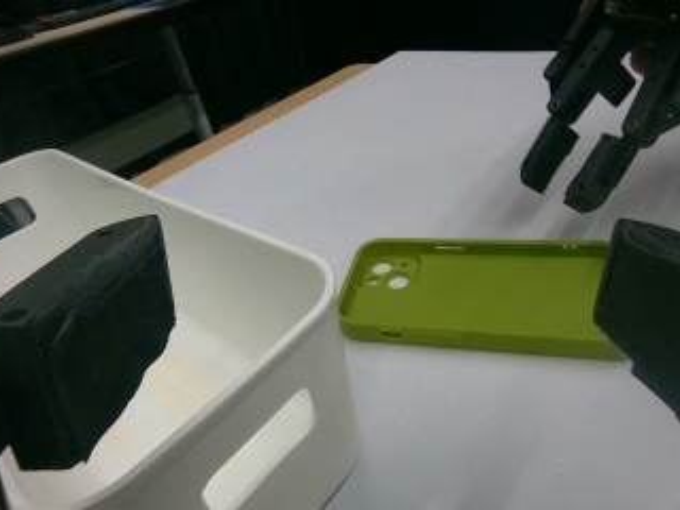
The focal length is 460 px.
- Estimate the distance between the camera and point (11, 173).
- 11.7 inches
- Give me the depth of the bin at (251, 319).
- 8.1 inches
- Less than 20 inches between the lens and the case at (479, 294)? Write 1 for yes and 0 for no.
- 1
- Which is at less depth: point (657, 111) or the table at (451, 137)?
- Point (657, 111)
